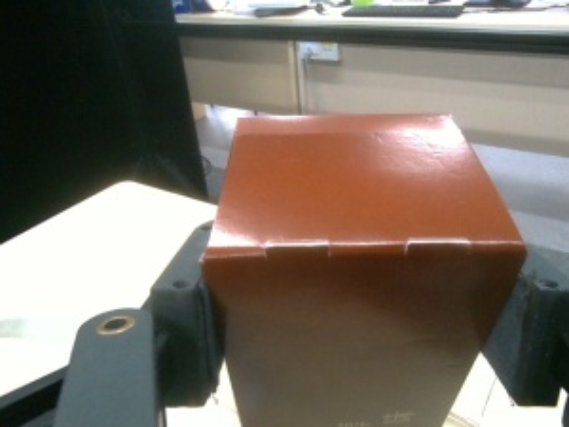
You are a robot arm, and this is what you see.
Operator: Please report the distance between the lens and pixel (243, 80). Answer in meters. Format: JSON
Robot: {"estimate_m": 1.9}
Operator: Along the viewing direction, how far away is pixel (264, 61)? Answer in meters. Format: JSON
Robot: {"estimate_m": 1.8}
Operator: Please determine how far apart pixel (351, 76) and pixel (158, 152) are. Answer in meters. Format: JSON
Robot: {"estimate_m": 0.8}
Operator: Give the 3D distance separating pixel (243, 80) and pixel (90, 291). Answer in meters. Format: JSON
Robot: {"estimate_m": 1.5}
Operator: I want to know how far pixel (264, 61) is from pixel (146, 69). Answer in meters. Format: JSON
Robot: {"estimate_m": 0.5}
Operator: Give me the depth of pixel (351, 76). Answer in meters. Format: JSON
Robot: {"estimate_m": 1.6}
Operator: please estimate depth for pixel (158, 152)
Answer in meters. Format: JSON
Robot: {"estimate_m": 1.7}
